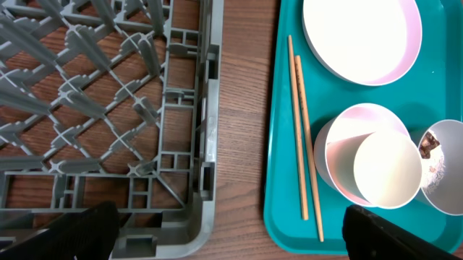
**Lateral offset, tool tip to the teal tray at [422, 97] in millimetres?**
291 millimetres right, roughly.

**camera to the teal tray distance pls
(Unit: millimetres)**
Roughly 356 millimetres.

